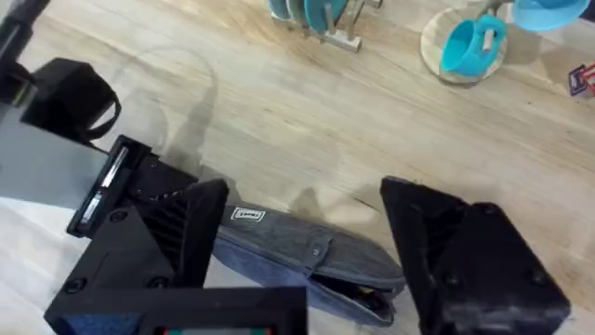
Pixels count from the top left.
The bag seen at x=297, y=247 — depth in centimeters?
~34.2 centimetres

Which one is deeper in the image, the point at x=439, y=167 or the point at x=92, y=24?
the point at x=92, y=24

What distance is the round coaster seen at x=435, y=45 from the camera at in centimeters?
~42.4 centimetres

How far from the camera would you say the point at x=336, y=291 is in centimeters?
~33.4 centimetres

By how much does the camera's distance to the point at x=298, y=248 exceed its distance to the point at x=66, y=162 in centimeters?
~5.9 centimetres

